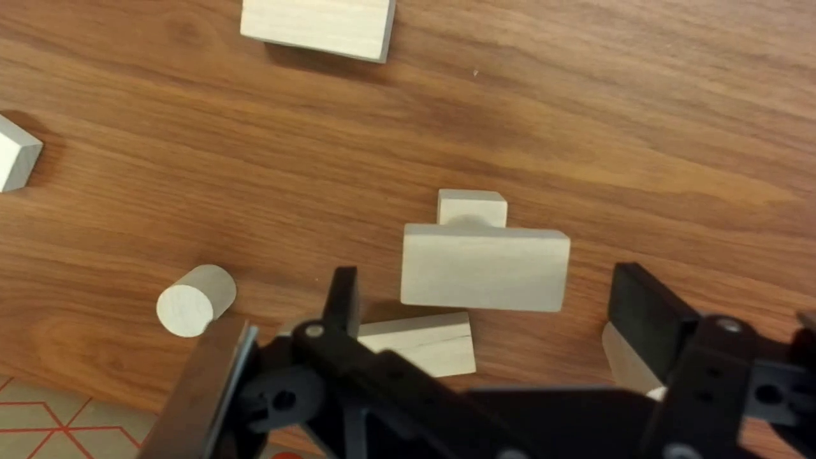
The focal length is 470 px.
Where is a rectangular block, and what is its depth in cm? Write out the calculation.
Pixel: (341, 27)
Edge pixels: (240, 30), (390, 30)
Size in pixels = 390 - 240 = 150 px
Actual size ≈ 6.5 cm
Distance = focal length * actual size / size in pixels = 470 * 6.5 / 150 = 20.4 cm
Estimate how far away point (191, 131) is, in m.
0.248
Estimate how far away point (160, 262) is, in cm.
26.9
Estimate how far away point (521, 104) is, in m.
0.233
